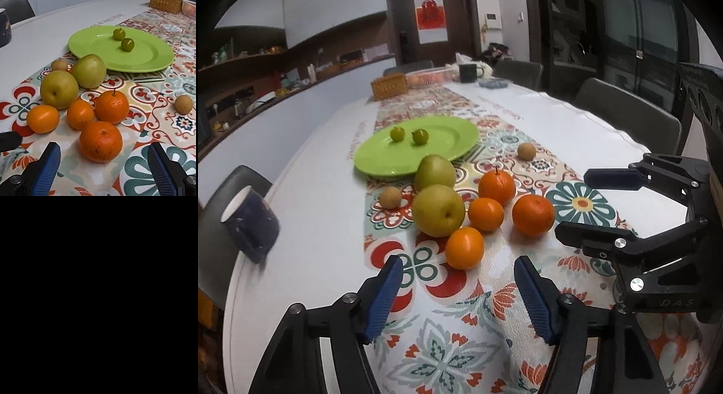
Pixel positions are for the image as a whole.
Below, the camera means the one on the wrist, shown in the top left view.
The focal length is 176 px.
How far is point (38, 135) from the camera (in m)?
0.190
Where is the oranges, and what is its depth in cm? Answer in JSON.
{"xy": [101, 141], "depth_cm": 15.5}
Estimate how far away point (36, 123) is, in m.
0.178
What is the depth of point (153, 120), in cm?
22.3
